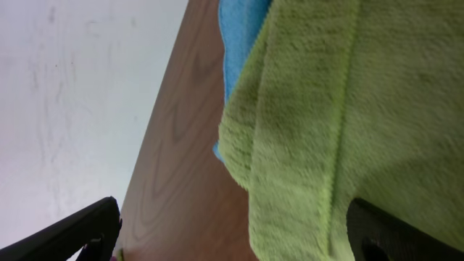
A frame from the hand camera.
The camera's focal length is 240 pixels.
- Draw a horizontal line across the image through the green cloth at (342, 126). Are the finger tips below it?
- Yes.
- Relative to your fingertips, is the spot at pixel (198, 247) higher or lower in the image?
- Lower.
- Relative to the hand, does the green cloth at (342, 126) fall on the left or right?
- Right.
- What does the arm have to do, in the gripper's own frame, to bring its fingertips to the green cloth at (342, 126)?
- 0.046 meters right; 0.032 meters up; 0.017 meters forward.
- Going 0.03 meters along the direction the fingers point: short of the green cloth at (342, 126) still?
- No.
